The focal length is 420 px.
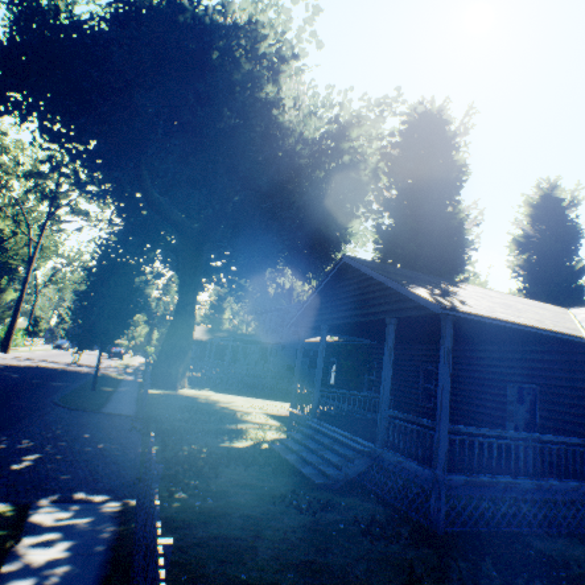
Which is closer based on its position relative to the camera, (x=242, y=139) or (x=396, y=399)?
(x=396, y=399)

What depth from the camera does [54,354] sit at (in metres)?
56.2

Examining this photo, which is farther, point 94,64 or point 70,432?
point 94,64

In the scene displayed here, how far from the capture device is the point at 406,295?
10.4 m

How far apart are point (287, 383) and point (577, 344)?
2884 cm

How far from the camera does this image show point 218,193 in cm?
2278

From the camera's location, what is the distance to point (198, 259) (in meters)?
33.4

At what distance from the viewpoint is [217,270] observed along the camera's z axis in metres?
38.7

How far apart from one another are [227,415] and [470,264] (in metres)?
16.2

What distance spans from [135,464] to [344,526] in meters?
5.48

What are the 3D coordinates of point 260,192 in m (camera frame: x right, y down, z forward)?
(-2.20, -7.31, 29.82)

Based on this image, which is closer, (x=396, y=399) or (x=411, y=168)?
(x=396, y=399)

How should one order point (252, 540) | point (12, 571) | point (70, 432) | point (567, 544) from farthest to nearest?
point (70, 432)
point (567, 544)
point (252, 540)
point (12, 571)

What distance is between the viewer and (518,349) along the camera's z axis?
44.7ft

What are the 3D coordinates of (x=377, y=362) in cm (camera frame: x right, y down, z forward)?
(445, 350, 2223)

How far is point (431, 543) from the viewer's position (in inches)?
331

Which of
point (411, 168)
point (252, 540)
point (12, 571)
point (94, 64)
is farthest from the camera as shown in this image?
point (94, 64)

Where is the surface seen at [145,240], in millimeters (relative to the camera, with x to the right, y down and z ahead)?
(-12422, -4630, 36866)

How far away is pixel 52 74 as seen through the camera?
26.6m

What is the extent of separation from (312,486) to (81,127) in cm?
2714

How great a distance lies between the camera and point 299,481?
11.6 meters

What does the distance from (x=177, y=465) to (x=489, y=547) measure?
7.43 m

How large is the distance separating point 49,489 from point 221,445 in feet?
21.8
